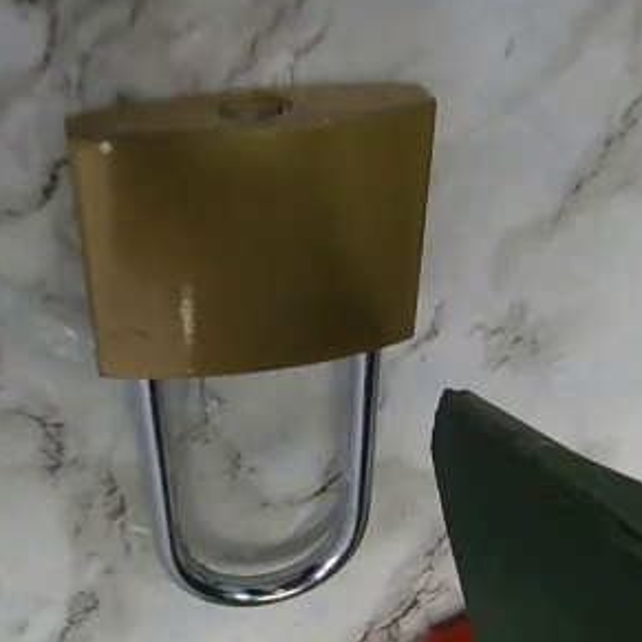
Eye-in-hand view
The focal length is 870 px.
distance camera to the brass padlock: 5.2 inches.
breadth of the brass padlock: 2.1 inches.
